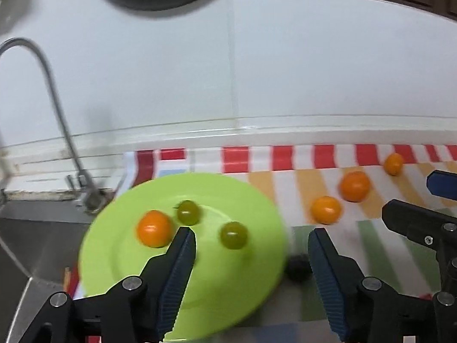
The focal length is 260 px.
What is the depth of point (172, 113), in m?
0.374
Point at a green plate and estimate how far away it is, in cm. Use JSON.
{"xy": [229, 282], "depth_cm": 22.4}
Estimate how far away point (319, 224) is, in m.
0.291
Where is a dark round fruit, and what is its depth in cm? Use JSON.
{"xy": [234, 234], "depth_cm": 25.2}
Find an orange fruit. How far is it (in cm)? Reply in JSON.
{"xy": [355, 183], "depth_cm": 30.5}
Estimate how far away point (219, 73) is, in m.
0.346
